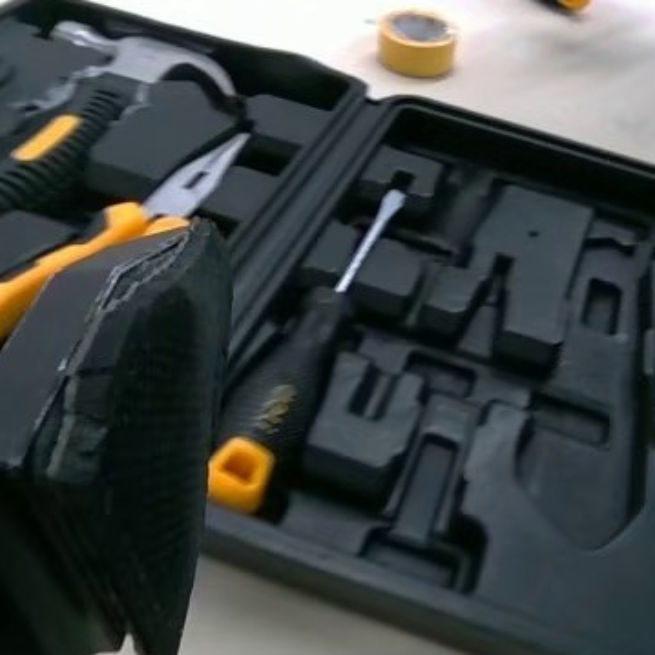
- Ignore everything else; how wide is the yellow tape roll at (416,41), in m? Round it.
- 0.04 m.
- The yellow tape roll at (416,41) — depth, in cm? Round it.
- 41 cm.
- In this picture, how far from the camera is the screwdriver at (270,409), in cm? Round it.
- 21 cm.
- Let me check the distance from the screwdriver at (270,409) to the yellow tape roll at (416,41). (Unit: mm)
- 274 mm.
